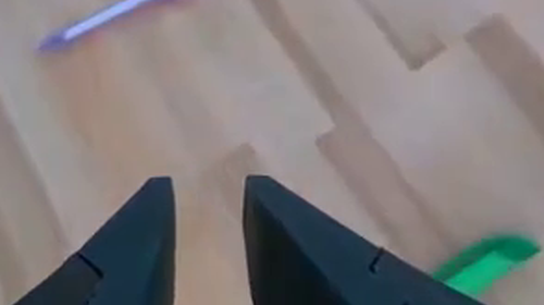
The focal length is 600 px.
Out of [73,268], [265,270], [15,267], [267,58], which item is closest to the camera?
[73,268]

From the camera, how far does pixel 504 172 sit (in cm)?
28.1

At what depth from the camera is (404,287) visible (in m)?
0.072

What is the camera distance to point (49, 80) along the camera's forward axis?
369mm

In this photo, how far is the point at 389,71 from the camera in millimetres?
296

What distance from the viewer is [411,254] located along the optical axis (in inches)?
11.63

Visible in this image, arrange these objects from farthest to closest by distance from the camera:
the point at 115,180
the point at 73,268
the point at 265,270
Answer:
the point at 115,180, the point at 265,270, the point at 73,268

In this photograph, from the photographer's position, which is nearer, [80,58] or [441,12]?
[441,12]

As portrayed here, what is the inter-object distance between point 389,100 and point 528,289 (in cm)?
9.8

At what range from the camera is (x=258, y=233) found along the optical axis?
0.098 m

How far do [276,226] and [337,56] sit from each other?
226 mm

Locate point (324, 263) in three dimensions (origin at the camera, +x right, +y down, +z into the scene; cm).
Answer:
(0.6, 1.3, 7.6)

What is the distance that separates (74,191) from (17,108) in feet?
0.239

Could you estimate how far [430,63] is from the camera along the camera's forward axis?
0.950ft

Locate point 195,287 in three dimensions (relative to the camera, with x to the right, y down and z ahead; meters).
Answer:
(-0.043, 0.074, 0.335)

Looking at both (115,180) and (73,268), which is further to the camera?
(115,180)

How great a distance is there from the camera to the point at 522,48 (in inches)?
10.88

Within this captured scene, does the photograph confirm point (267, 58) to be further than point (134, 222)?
Yes

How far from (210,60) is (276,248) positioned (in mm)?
250

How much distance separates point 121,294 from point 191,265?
27.8 cm

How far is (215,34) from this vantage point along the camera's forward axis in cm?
32.7

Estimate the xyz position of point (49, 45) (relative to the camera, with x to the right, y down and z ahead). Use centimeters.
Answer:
(-14.4, -6.9, 36.8)

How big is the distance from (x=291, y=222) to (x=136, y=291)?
29 millimetres
